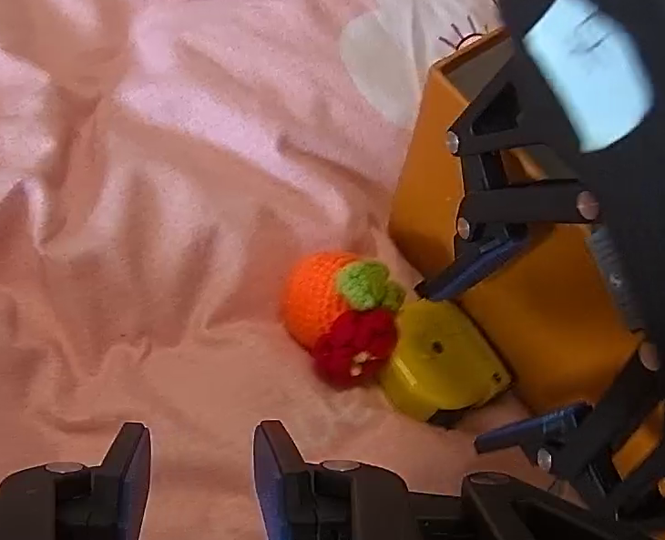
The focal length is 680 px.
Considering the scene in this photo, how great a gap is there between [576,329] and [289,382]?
11.2cm

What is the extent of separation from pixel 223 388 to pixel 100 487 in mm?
159

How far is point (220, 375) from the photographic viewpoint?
263 millimetres

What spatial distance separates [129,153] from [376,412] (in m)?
0.152

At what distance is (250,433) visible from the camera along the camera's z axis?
25.2 cm

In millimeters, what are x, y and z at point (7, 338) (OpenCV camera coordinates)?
(-123, 26, 238)

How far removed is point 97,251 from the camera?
0.848 feet

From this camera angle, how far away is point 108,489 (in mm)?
101

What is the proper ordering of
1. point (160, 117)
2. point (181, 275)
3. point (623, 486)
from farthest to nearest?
point (160, 117), point (181, 275), point (623, 486)

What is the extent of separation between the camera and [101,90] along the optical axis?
0.310m

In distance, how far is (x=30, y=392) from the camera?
0.239m

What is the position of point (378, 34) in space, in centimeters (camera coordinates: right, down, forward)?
(2.7, -12.3, 34.3)

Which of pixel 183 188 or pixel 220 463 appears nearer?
pixel 220 463

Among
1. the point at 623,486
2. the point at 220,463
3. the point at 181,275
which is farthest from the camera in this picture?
the point at 181,275

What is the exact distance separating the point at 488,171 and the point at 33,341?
18.0cm

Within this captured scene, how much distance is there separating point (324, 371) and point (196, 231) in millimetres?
77

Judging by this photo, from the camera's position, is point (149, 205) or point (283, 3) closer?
point (149, 205)

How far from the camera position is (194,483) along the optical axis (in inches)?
9.47

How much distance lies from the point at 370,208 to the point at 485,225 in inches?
4.37

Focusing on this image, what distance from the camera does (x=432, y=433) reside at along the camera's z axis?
27.2 centimetres

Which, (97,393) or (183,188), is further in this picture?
(183,188)

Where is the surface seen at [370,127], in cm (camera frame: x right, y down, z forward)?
(1.9, -6.7, 32.0)

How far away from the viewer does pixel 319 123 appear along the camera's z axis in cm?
31.2
